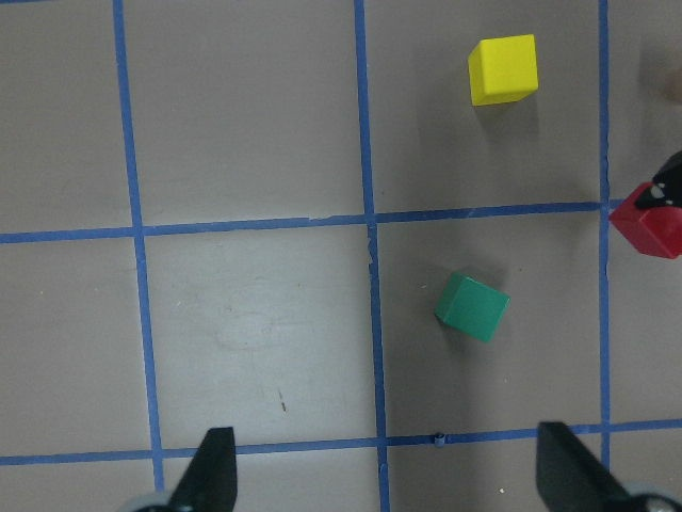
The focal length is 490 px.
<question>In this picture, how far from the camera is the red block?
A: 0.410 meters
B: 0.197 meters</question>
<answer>A</answer>
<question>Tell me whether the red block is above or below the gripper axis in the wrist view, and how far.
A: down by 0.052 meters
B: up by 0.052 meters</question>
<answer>B</answer>
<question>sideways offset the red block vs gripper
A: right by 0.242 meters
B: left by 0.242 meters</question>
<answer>A</answer>
